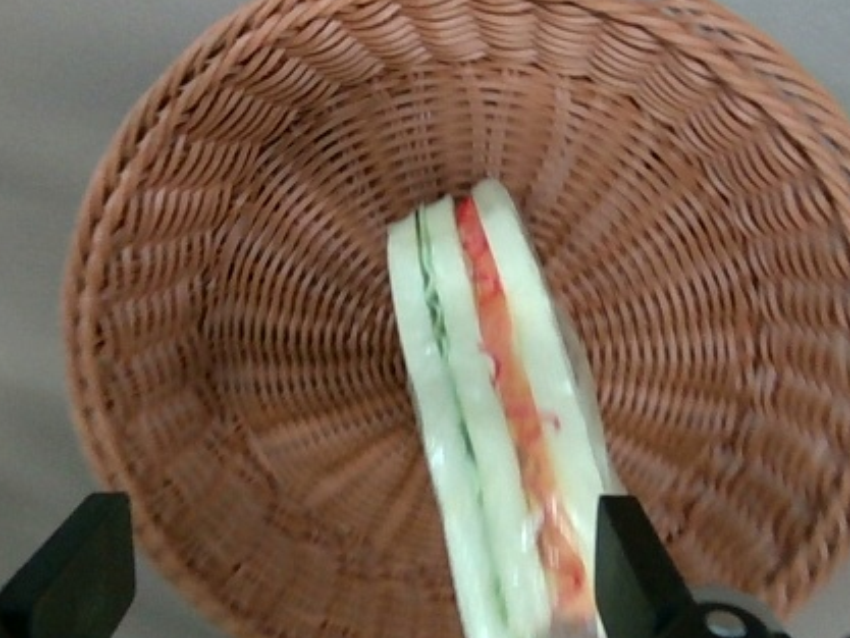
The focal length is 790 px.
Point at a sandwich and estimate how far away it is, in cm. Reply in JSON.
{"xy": [496, 424], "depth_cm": 23.8}
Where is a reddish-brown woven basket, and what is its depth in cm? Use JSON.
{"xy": [241, 325], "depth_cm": 32.0}
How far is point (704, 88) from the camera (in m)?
0.25
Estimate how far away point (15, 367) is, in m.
0.34
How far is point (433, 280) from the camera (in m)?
0.27
